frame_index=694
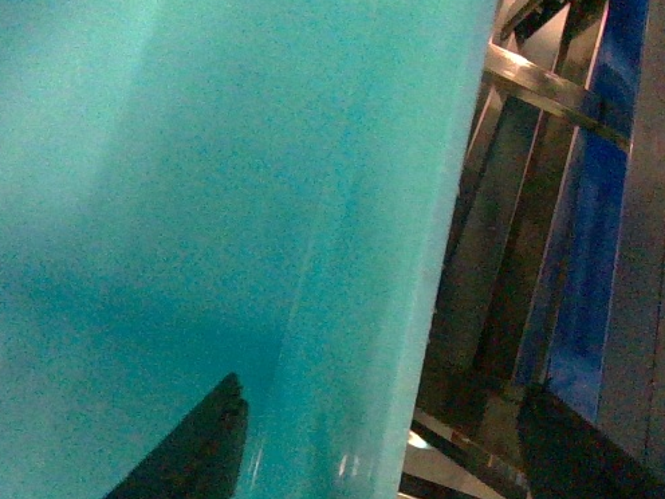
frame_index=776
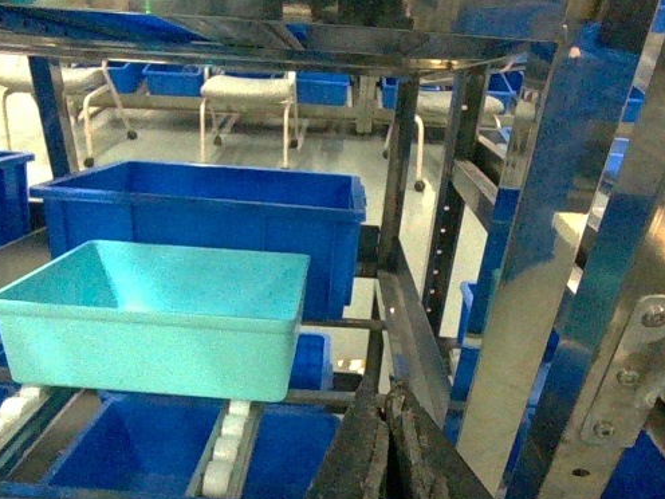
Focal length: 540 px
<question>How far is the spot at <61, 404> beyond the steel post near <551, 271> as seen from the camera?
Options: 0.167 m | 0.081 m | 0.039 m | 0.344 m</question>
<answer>0.344 m</answer>
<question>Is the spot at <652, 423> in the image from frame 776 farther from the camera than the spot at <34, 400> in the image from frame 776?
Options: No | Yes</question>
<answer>No</answer>
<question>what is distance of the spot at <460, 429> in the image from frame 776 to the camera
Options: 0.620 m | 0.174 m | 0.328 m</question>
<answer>0.328 m</answer>
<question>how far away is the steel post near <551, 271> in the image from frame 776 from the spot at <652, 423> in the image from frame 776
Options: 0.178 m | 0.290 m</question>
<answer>0.178 m</answer>
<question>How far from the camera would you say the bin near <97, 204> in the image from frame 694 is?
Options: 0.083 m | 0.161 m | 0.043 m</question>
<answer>0.161 m</answer>
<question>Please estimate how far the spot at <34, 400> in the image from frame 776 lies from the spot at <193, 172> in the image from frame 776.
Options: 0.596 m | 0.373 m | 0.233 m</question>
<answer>0.596 m</answer>
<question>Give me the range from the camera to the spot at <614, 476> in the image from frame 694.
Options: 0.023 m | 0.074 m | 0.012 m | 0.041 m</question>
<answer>0.074 m</answer>
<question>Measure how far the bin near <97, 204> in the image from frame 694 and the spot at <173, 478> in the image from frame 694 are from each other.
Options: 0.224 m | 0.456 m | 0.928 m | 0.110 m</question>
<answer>0.110 m</answer>
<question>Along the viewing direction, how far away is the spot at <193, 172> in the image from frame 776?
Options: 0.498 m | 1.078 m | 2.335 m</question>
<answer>1.078 m</answer>
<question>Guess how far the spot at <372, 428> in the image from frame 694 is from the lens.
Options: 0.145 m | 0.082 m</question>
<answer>0.082 m</answer>
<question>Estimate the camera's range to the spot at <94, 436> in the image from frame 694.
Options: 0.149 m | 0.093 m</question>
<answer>0.149 m</answer>
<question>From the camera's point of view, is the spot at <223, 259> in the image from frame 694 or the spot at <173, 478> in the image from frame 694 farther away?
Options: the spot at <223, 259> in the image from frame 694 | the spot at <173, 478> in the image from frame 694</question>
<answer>the spot at <223, 259> in the image from frame 694</answer>
